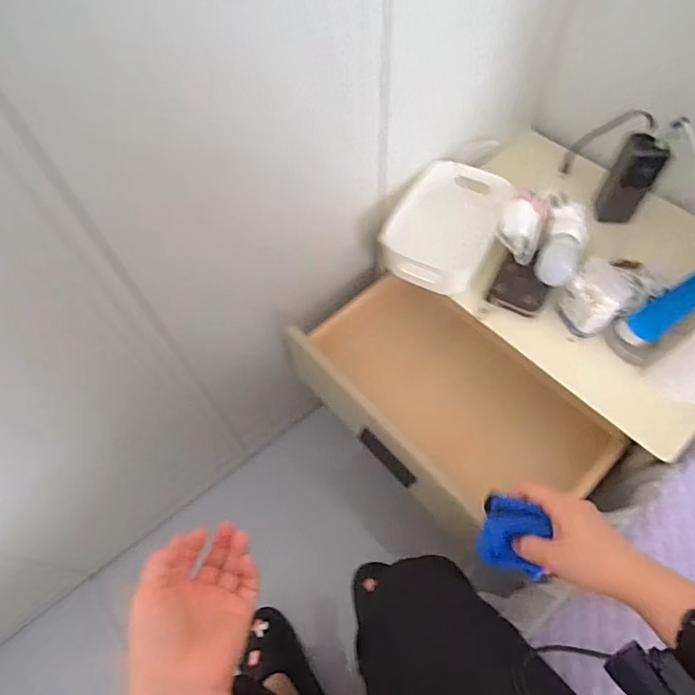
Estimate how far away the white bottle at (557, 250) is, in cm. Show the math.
Endpoints: (575, 202), (550, 287)
True size ≈ 12.4 cm
Size in the image = √((575 − 550)² + (287 − 202)²) = 89 px
Focal length ≈ 460 px
Distance from the camera = focal length × true size ÷ size in the image = 460 × 12.4 ÷ 89 = 64.1 cm
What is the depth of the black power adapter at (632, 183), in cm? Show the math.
Endpoints: (654, 136), (602, 222)
True size ≈ 15.1 cm
Size in the image = √((654 − 602)² + (222 − 136)²) = 100 px
Distance from the camera = focal length × true size ÷ size in the image = 460 × 15.1 ÷ 100 = 69.5 cm
